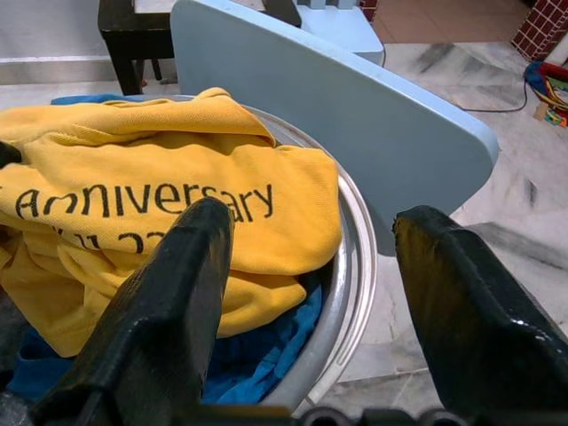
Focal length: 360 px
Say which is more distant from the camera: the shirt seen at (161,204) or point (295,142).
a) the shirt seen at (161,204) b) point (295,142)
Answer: b) point (295,142)
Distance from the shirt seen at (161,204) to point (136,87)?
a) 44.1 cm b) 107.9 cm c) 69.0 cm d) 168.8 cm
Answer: c) 69.0 cm
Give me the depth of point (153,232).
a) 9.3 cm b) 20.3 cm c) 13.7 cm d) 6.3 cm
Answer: b) 20.3 cm
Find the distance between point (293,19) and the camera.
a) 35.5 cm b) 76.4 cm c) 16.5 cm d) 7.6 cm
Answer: b) 76.4 cm
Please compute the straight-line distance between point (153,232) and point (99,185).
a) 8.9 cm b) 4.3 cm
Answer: b) 4.3 cm
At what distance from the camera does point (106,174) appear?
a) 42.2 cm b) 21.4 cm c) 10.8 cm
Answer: b) 21.4 cm
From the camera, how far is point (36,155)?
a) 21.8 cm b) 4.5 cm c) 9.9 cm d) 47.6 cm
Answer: a) 21.8 cm
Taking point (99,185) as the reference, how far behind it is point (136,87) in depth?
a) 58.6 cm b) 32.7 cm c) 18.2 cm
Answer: a) 58.6 cm
